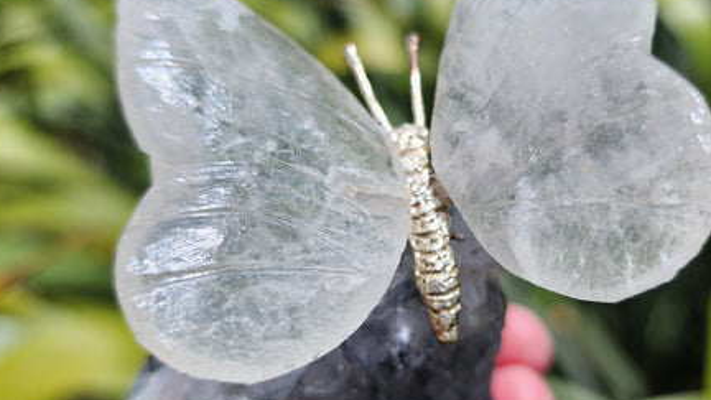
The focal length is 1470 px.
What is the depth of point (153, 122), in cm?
24.4
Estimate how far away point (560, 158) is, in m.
0.248
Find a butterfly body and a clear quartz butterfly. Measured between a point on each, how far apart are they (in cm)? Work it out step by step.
Butterfly body: pixel (420, 200), depth ≈ 25.3 cm
Clear quartz butterfly: pixel (334, 175), depth ≈ 24.9 cm
Gap in the image plane ≈ 1.5 cm
Depth gap = 25.3 - 24.9 = 0.4 cm
Straight-line distance = sqrt(gap in the image plane^2 + depth gap^2) = sqrt(1.5^2 + 0.4^2) = 1.6 cm
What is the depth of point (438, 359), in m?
0.257
